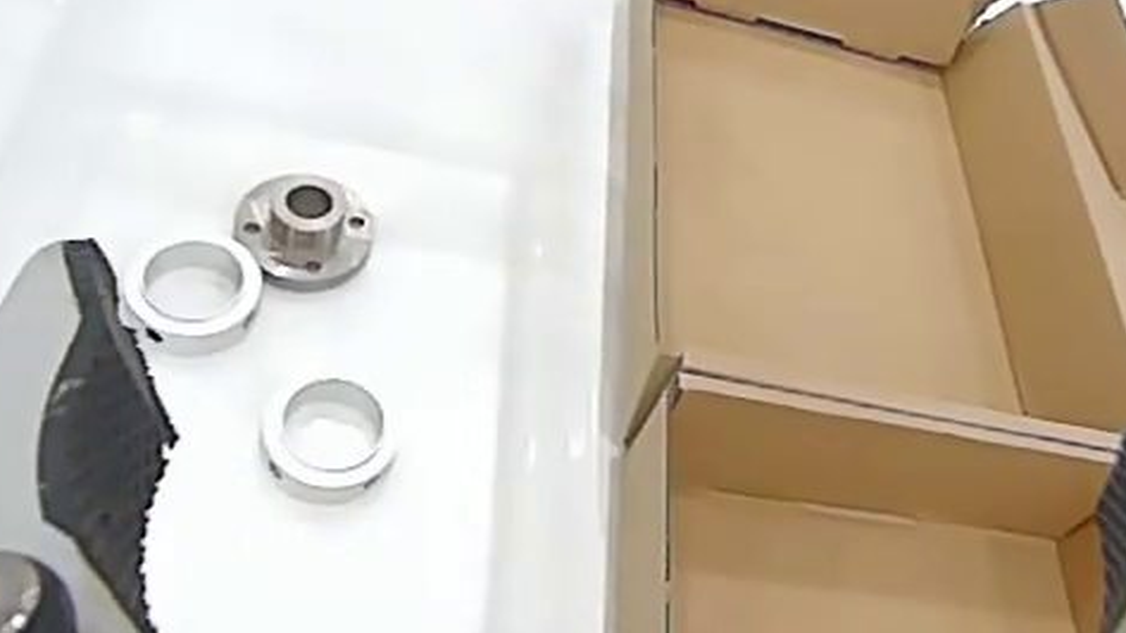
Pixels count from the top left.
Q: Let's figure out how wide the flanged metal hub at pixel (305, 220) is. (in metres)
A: Roughly 0.05 m.
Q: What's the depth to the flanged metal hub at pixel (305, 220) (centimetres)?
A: Roughly 46 cm.
